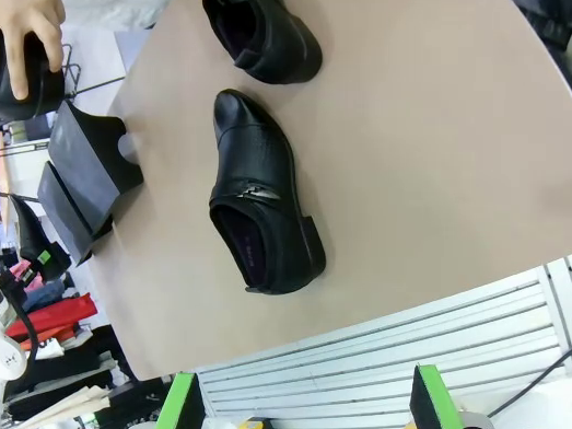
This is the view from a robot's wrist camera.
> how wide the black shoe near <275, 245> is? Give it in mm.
It's about 103 millimetres across.
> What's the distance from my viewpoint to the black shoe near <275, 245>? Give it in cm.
Maybe 43.0 centimetres.
